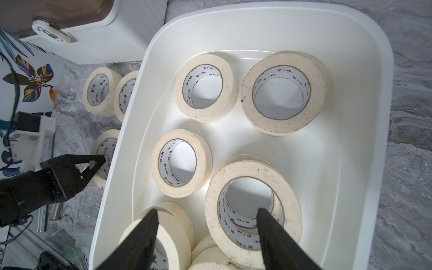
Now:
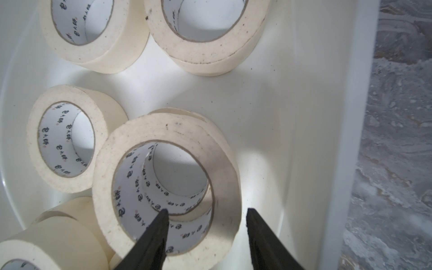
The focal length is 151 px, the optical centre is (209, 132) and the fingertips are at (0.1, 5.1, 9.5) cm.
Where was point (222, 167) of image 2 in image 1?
[291, 200]
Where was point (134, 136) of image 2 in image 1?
[237, 171]
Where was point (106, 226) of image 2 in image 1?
[211, 222]
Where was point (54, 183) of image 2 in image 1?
[163, 189]
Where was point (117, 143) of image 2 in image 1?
[226, 173]
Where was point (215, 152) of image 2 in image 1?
[287, 190]
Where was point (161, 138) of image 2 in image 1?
[254, 176]
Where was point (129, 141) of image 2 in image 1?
[233, 174]
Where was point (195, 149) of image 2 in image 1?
[275, 186]
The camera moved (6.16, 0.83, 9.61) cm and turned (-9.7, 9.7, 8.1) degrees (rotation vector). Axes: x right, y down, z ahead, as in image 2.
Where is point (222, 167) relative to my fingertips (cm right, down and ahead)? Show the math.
In image 1: (291, 200)
Lens distortion: small
With the camera's turn undone = (291, 200) rotated by (9.7, -9.7, -8.1) degrees = (263, 159)
Disparity in x = 263 - 222 = 41 px
Pixels from centre = 263 - 209 = 54 px
Depth = (focal length × move right - pixels from centre × move ahead) / disparity = (151 × 6.16 - 54 × 9.61) / 41 = (930.16 - 518.94) / 41 = 411.22 / 41 = 10.0 cm
Right of the camera = (x - centre x) × depth / focal length = (222 - 209) × 10.0 / 151 = 0.9 cm
Down from the camera = (y - centre y) × depth / focal length = (167 - 132) × 10.0 / 151 = 2.3 cm
Offset = (right, down, depth) - fingertips = (0.9, 2.3, 10.0) - (0.1, 5.1, 9.5) = (0.8, -2.8, 0.5) cm
Between the fingers? no
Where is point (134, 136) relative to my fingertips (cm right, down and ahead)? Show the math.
In image 1: (237, 171)
Lens distortion: small
With the camera's turn undone = (237, 171) rotated by (9.7, -9.7, -8.1) degrees = (214, 142)
Disparity in x = 214 - 134 = 80 px
Pixels from centre = 214 - 209 = 5 px
Depth = (focal length × move right - pixels from centre × move ahead) / disparity = (151 × 6.16 - 5 × 9.61) / 80 = (930.16 - 48.05) / 80 = 882.11 / 80 = 11.0 cm
Right of the camera = (x - centre x) × depth / focal length = (134 - 209) × 11.0 / 151 = -5.5 cm
Down from the camera = (y - centre y) × depth / focal length = (136 - 132) × 11.0 / 151 = 0.3 cm
Offset = (right, down, depth) - fingertips = (-5.5, 0.3, 11.0) - (0.1, 5.1, 9.5) = (-5.6, -4.8, 1.5) cm
Between the fingers? no
